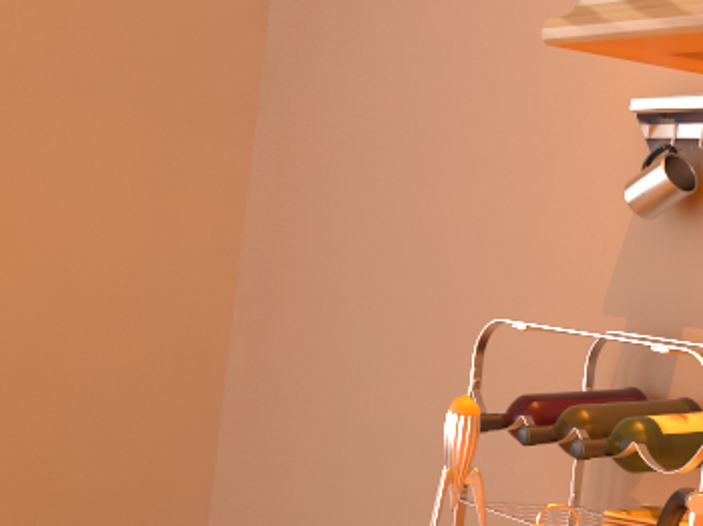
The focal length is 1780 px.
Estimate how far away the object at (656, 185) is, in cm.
252.1
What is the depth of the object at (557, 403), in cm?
250.5
